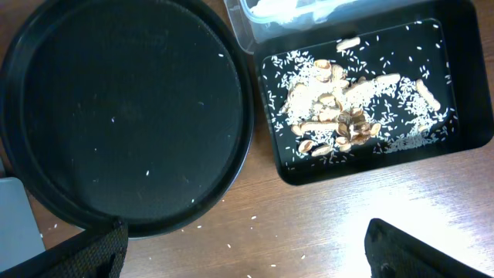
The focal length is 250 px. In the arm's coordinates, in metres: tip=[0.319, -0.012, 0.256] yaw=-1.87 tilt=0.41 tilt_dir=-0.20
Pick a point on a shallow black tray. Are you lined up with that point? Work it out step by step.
Shallow black tray: pixel (464, 77)
Spot straight below the gripper: (253, 158)
Gap right in the picture: about 0.274 m
Gap up in the picture: about 0.112 m
Picture right, in the arm's axes = (cos(yaw), sin(yaw)) = (cos(-1.87), sin(-1.87)) = (-0.295, -0.956)
Picture up, in the arm's axes = (-sin(yaw), cos(yaw)) = (0.956, -0.295)
Move = gap right * picture right + gap up * picture up = 0.274 * (-0.295, -0.956) + 0.112 * (0.956, -0.295) = (0.026, -0.295) m
Target = tip + move = (0.319, -0.012) + (0.026, -0.295) = (0.345, -0.307) m
Distance to move = sqrt(0.026^2 + (-0.295)^2) = 0.296 m
Lined up (within 0.02 m)? 0.296 >= 0.02, so no
